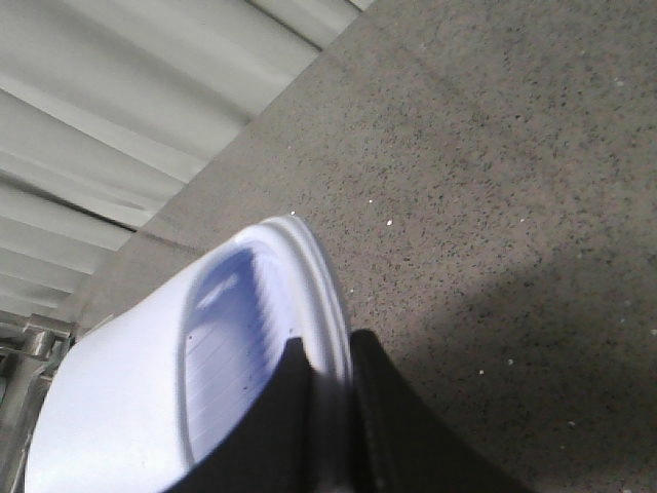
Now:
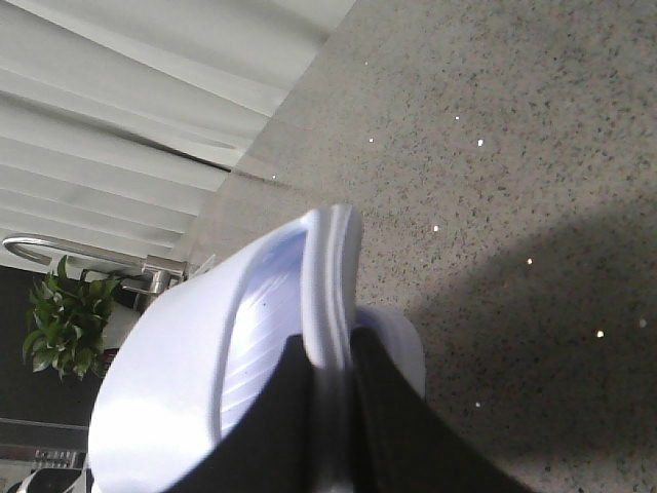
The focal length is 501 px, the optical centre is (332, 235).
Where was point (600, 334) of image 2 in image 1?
[479, 371]
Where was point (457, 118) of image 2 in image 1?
[370, 201]
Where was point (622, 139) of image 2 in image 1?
[493, 228]
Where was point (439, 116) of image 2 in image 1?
[355, 198]
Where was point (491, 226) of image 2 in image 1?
[398, 289]
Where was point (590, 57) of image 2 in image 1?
[471, 167]
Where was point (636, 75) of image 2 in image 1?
[502, 184]
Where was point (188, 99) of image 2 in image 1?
[104, 159]
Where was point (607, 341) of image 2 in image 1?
[484, 376]
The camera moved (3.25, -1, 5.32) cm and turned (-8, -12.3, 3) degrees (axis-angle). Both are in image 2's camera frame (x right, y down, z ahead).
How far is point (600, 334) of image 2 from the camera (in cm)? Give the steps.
Match in image 1: (479, 371)
Lens distortion: small
Corrected for the turn = (479, 371) rotated by (8, 12.3, -3) degrees = (605, 296)
Disparity in y = 296 − 334 = -38 px
Pixels from centre = 296 − 235 = 61 px
Depth = (focal length × move down − pixels from centre × move ahead) / disparity = (501 × (-1) − 61 × 5.32) / (-38) = (-501 − 324.52) / (-38) = -825.52 / (-38) = 21.7 cm
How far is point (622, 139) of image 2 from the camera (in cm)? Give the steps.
Match in image 1: (493, 228)
Lens distortion: small
Corrected for the turn = (493, 228) rotated by (8, 12.3, -3) degrees = (623, 140)
Disparity in x = 623 − 622 = 1 px, too small to triangulate
Estimated depth ≈ 22.8 cm
